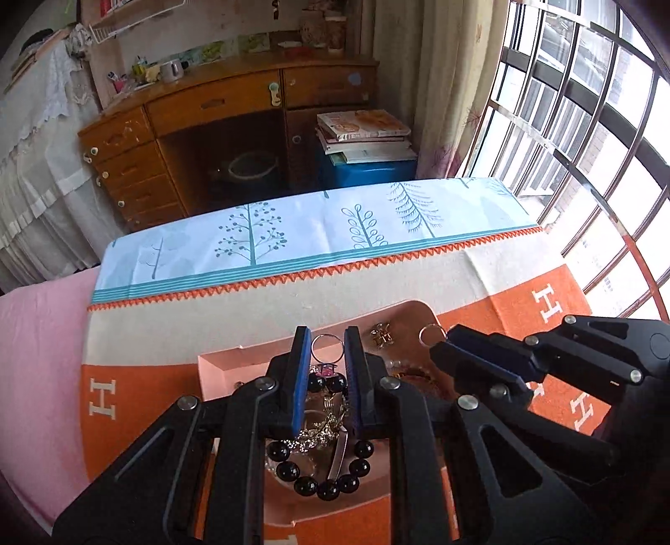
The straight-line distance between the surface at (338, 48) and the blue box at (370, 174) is 64.7 centimeters.
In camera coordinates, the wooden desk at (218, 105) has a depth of 71.0 centimeters.
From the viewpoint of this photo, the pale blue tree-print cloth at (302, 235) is 29.1 centimeters away.
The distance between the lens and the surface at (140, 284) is 24.8 centimeters.
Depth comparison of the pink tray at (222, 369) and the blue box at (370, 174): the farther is the blue box.
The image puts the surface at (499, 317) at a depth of 22.6 centimeters.
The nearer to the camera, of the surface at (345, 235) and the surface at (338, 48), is the surface at (345, 235).
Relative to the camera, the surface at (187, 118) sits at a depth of 70.9 centimeters.
